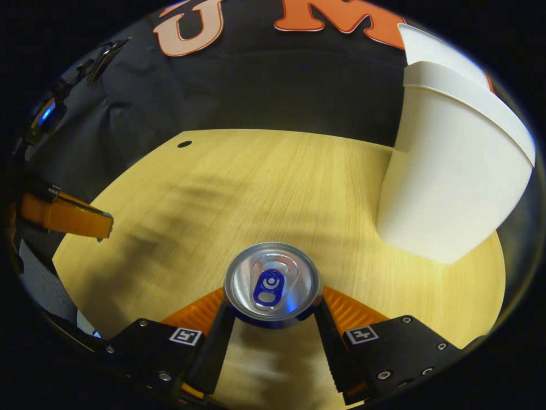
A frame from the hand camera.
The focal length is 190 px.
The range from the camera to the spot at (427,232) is 0.156 meters.
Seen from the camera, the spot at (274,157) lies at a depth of 0.375 meters.
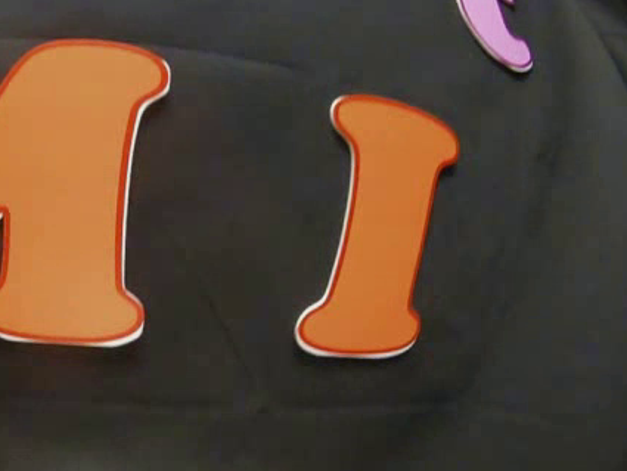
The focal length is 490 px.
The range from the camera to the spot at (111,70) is 0.369 meters.
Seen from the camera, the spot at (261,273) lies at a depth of 0.455 meters.
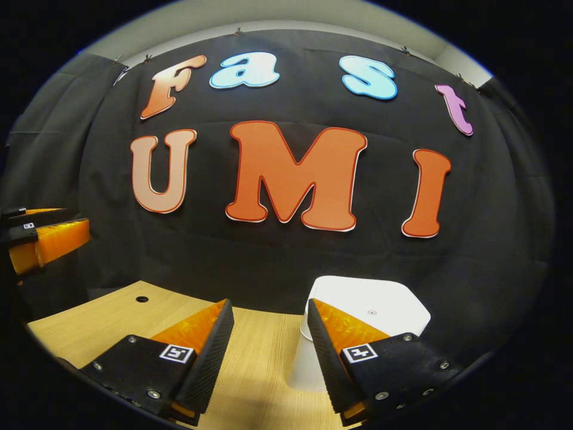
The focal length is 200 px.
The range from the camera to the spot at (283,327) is 0.478 meters.
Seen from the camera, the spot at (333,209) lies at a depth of 0.467 meters.
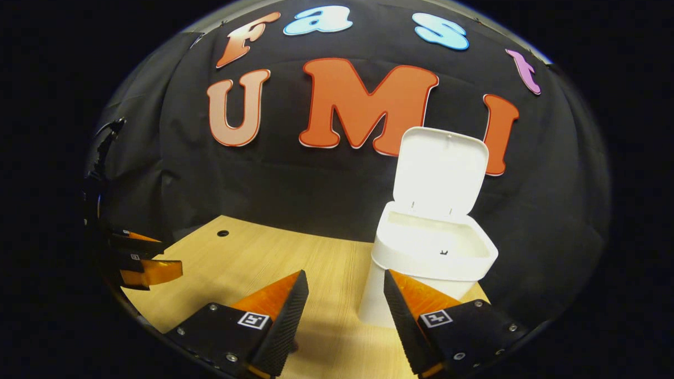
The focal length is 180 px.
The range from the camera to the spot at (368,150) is 0.482 meters.
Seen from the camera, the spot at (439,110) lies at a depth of 0.389 meters.
